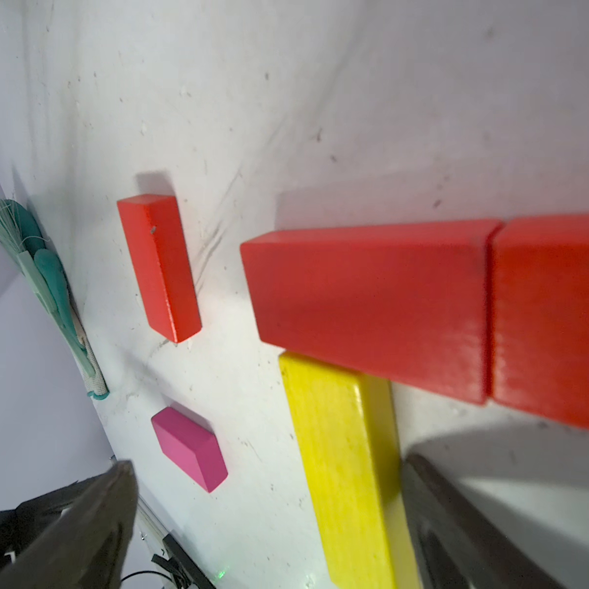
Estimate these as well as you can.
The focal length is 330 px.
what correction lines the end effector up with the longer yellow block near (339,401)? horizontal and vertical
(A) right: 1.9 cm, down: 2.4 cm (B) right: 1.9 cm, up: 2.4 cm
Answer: B
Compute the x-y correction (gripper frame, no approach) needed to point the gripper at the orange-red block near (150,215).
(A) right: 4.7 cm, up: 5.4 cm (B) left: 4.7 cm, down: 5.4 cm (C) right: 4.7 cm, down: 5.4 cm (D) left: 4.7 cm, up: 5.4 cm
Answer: D
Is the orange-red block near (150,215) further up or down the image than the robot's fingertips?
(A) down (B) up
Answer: B
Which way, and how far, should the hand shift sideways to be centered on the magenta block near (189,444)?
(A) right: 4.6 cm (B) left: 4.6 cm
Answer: B
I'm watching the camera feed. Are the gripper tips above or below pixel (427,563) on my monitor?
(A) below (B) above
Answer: B
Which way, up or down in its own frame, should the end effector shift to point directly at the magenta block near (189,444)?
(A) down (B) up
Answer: A
